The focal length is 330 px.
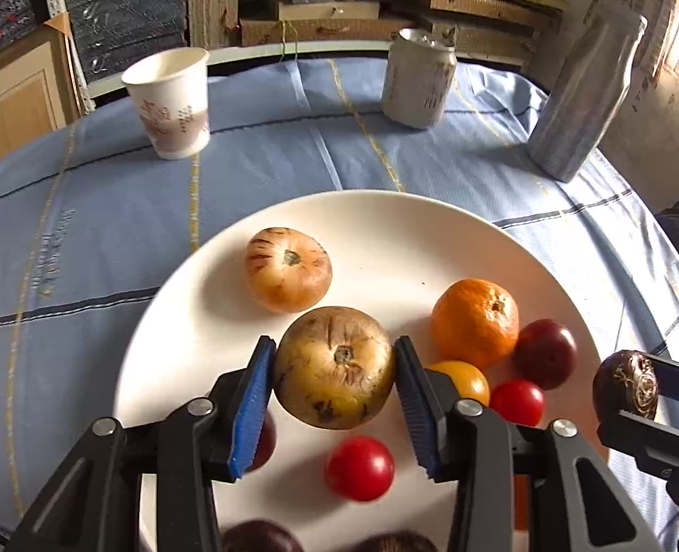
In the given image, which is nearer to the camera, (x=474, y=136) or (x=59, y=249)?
(x=59, y=249)

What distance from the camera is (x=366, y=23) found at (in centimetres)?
89.7

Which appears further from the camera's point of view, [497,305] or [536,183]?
[536,183]

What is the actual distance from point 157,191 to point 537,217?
0.320 meters

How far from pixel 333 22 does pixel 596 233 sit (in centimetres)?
104.1

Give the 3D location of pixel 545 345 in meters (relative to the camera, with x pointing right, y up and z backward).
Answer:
(0.104, -0.036, -0.141)

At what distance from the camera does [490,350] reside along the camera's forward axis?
142 millimetres

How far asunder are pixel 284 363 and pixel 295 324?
0.016 meters

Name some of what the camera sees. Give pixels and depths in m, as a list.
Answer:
- yellow-brown passion fruit (336,367): 0.102 m

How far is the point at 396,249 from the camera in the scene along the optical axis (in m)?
0.199

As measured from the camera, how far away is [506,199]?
0.258 meters

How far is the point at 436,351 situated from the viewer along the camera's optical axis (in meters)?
0.173

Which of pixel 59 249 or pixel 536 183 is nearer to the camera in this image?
pixel 59 249

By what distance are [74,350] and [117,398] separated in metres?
0.080

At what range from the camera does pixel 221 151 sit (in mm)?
259

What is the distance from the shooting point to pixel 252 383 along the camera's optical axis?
91 millimetres

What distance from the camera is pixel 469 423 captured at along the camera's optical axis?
2.82 inches

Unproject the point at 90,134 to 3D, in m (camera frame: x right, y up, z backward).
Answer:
(-0.269, 0.151, -0.258)
